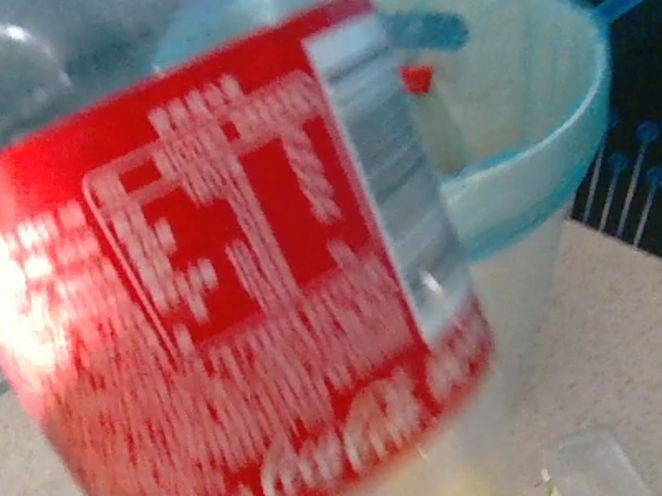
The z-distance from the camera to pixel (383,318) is 68 mm.
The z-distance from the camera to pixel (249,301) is 60 mm.
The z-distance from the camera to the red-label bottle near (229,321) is 60 mm.
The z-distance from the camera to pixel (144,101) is 55 mm.
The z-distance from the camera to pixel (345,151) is 64 mm.
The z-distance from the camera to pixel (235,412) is 62 mm.
